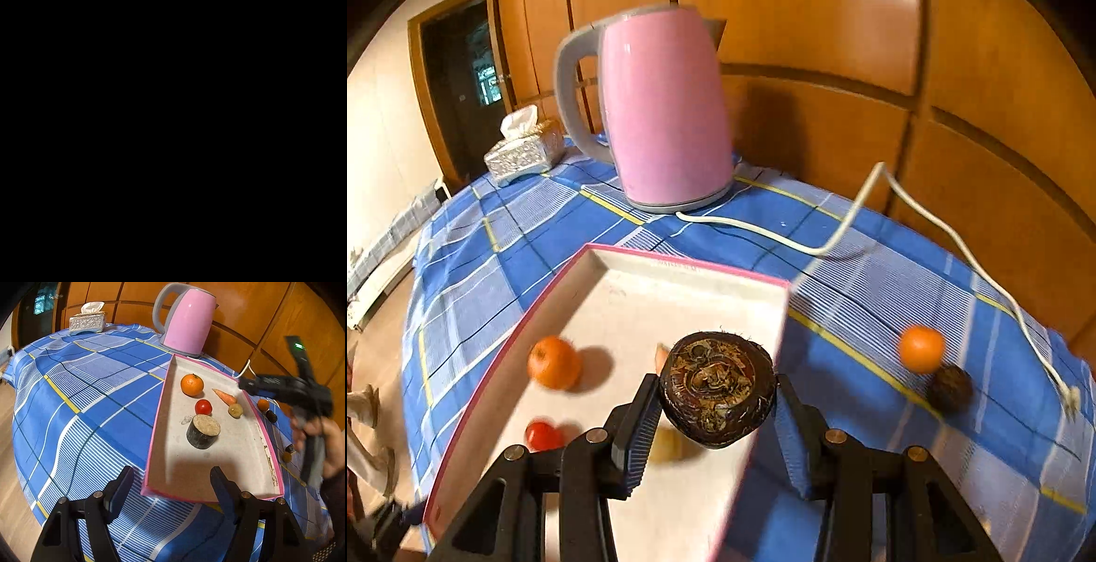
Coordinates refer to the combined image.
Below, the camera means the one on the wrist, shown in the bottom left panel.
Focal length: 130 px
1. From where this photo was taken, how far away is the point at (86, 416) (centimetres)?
14.0
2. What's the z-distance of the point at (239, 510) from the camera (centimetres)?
6.1
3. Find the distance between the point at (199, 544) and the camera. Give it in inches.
4.0
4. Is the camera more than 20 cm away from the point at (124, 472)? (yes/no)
no
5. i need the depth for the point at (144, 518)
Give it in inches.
4.3
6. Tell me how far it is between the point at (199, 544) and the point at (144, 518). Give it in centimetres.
6.7
